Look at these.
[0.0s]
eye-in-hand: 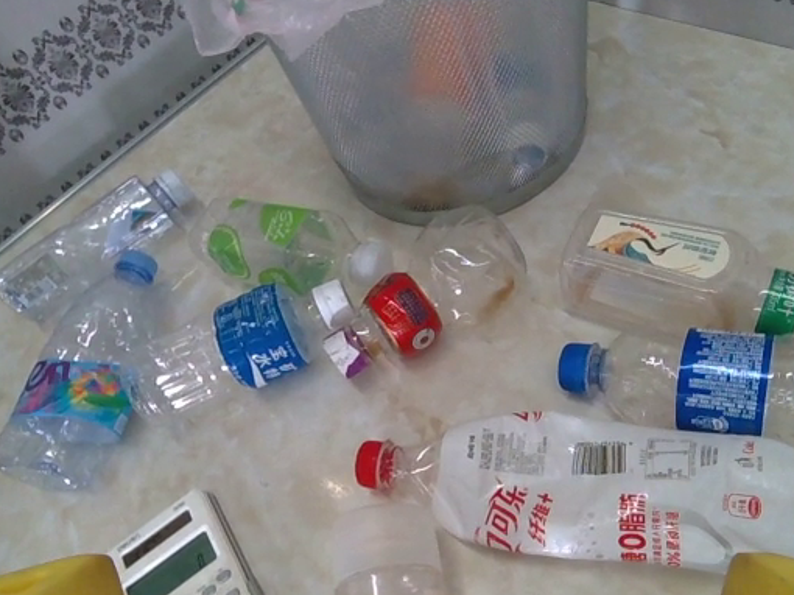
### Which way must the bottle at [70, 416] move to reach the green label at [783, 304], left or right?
Right.

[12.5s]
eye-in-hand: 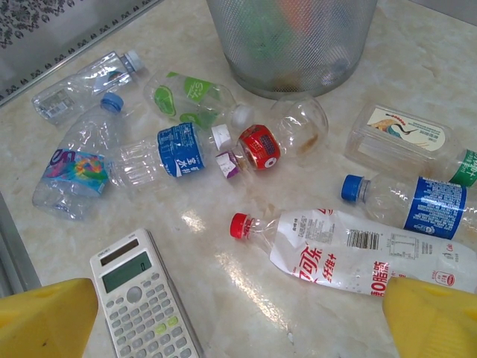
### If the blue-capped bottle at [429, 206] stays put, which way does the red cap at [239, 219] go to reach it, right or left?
Right.

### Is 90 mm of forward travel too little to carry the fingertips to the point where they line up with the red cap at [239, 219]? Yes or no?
Yes.

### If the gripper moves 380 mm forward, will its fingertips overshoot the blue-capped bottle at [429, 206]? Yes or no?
Yes.

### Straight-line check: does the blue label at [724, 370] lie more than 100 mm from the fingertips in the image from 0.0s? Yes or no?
Yes.

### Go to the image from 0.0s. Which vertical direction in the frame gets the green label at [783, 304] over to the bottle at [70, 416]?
Down.

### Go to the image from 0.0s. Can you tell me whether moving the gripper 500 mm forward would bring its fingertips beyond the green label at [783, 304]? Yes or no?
Yes.

